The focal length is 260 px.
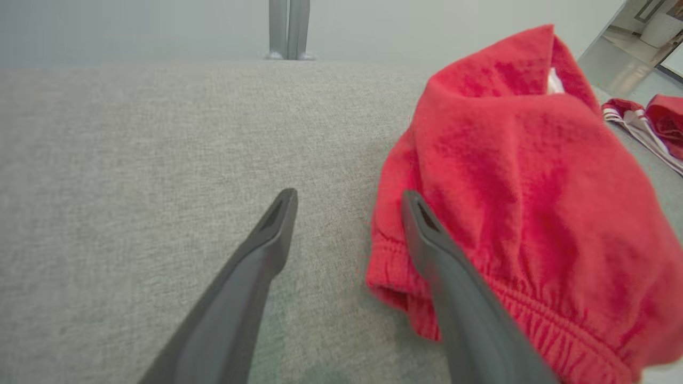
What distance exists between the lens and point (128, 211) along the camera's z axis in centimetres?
12.0

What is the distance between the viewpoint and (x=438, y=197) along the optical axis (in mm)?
102

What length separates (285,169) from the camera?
6.09 inches

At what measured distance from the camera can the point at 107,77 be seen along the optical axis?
186 millimetres

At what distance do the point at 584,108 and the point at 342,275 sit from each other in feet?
0.390

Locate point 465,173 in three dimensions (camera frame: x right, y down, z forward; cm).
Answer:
(4.8, -0.4, 10.0)

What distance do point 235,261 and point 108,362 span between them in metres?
0.066

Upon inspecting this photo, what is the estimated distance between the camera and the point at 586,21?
732 mm

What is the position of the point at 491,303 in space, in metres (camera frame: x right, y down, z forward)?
(0.036, 0.029, 0.061)

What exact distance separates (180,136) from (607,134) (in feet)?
0.675

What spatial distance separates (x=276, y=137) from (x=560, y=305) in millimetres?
161

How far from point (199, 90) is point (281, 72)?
0.075 meters

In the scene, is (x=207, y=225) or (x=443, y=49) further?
(x=443, y=49)

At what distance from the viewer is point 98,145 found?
0.141 meters

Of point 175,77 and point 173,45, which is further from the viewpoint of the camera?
point 173,45

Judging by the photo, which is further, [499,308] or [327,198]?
[327,198]

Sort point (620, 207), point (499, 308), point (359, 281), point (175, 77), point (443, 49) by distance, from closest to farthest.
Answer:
1. point (499, 308)
2. point (620, 207)
3. point (359, 281)
4. point (175, 77)
5. point (443, 49)

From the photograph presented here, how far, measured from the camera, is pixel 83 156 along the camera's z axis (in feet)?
0.442

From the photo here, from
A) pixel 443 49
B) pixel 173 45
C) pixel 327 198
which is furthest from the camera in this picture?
pixel 443 49

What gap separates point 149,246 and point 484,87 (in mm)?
169

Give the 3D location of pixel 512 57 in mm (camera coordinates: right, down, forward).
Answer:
(81, -60, 120)

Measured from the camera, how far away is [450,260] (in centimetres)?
7.4

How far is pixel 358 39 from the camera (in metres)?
0.562
